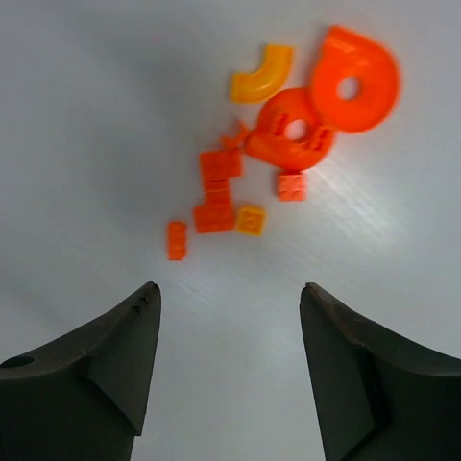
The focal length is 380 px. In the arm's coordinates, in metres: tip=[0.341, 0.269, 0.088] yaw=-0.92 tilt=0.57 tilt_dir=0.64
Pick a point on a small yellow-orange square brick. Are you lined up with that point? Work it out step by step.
Small yellow-orange square brick: pixel (253, 216)
Where the gripper would land: (230, 232)
Gap right in the image ≈ 0.014 m
Gap up in the image ≈ 0.010 m
Image right, in the arm's axes = (cos(yaw), sin(yaw)) = (cos(-0.92), sin(-0.92)) = (0.606, -0.796)
Image up, in the arm's axes = (-sin(yaw), cos(yaw)) = (0.796, 0.606)
Move = gap right × image right + gap up × image up = 0.014 × (0.606, -0.796) + 0.010 × (0.796, 0.606) = (0.016, -0.005) m
Target = tip + move = (0.341, 0.269) + (0.016, -0.005) = (0.357, 0.264) m
Length of the move = √(0.016² + (-0.005)²) = 0.017 m
Lined up (within 0.02 m)? 0.017 < 0.02, so yes
